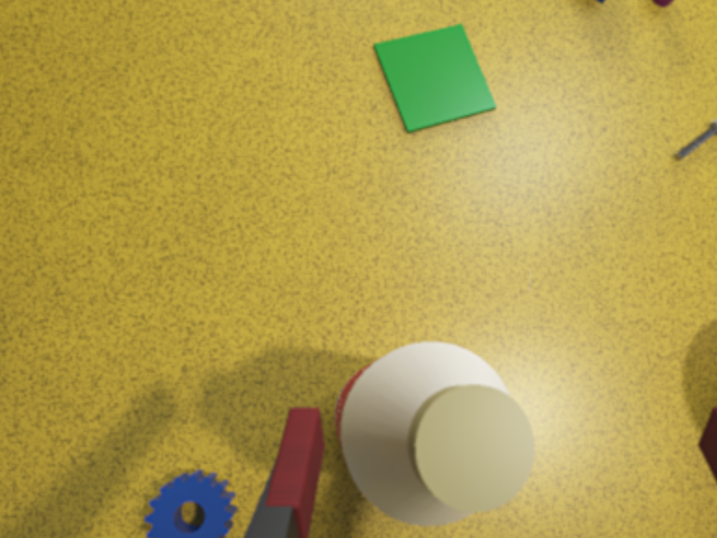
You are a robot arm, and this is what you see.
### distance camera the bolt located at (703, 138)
Around 35.5 centimeters.

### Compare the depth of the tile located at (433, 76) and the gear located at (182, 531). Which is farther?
My answer is the tile.

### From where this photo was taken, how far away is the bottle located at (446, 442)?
Roughly 13.2 centimeters.

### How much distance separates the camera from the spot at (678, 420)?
The spot at (678, 420) sits about 32.0 centimeters away.

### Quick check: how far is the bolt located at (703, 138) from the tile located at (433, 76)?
Around 18.9 centimeters, point to point.

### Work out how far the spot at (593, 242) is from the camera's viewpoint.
It's 34.1 centimeters away.

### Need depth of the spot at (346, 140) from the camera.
Roughly 34.5 centimeters.

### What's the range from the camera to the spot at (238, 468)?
30.2 centimeters.

